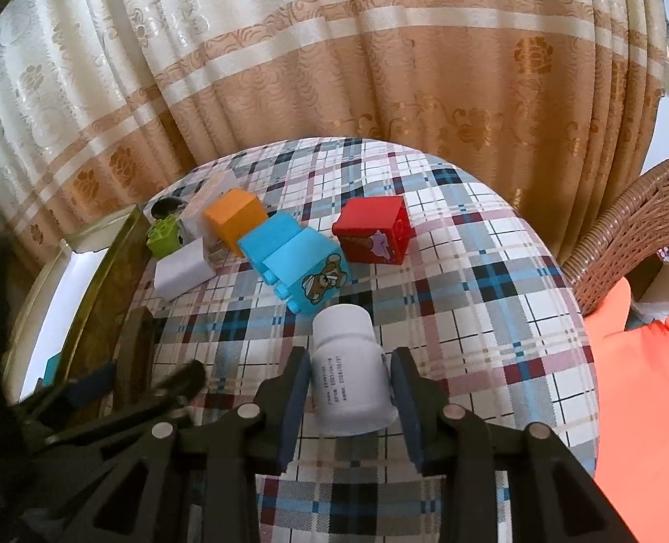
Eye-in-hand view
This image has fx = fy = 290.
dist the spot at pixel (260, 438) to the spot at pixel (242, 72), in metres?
0.43 metres.

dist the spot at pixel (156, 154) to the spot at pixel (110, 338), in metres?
0.37 metres.

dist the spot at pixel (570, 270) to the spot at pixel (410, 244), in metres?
0.14 metres.

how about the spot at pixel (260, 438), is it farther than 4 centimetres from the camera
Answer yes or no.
Yes.

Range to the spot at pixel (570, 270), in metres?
0.18 metres.

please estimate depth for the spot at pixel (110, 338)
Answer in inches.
8 inches.

